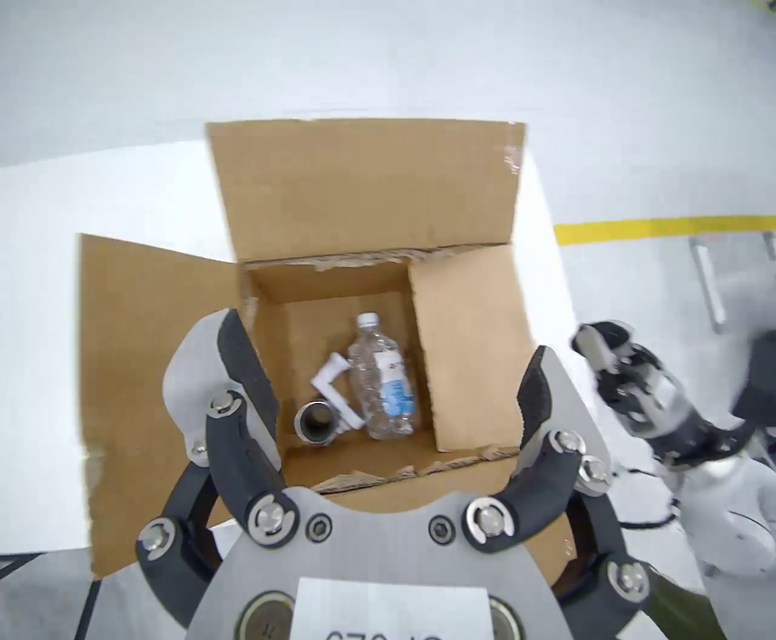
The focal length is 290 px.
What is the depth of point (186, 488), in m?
0.079
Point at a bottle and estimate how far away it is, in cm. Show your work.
Location: (378, 376)
Endpoints: (360, 314), (396, 437)
Apparent size = √((396 - 360)² + (437 - 314)²) = 128 px
True size ≈ 17.2 cm
Depth = focal length × true size / apparent size = 290 × 17.2 / 128 = 39.0 cm
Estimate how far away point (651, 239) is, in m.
1.335
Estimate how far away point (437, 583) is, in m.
0.050
